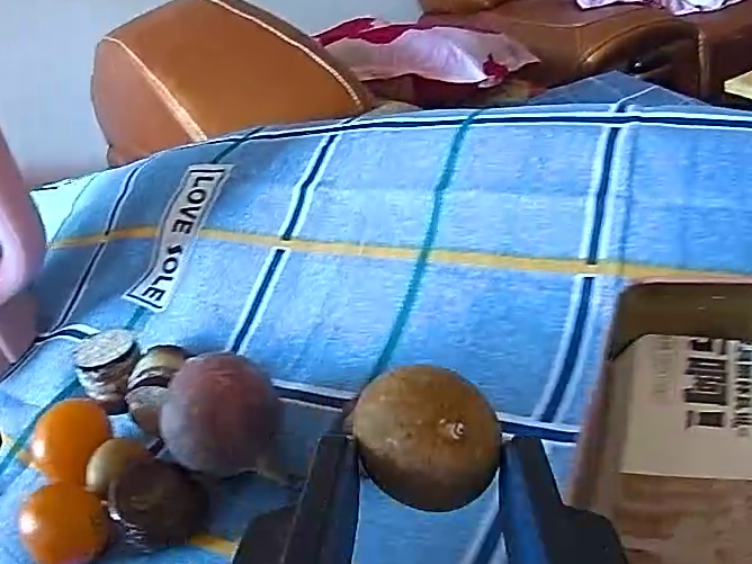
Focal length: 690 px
Q1. After rotating the image a quarter turn to the left, would the purple fruit at x=221, y=414 sit above or below the small brown-green round fruit at x=429, y=439?
(a) below (b) above
A1. (a)

Q2. If I want a cropped picture showing the purple fruit at x=221, y=414 without the small brown-green round fruit at x=429, y=439, should I cut from the right or left side?
(a) left (b) right
A2. (b)

Q3. Would it be incorrect to say the purple fruit at x=221, y=414 sits farther from the lens than the small brown-green round fruit at x=429, y=439?
(a) yes (b) no
A3. (b)

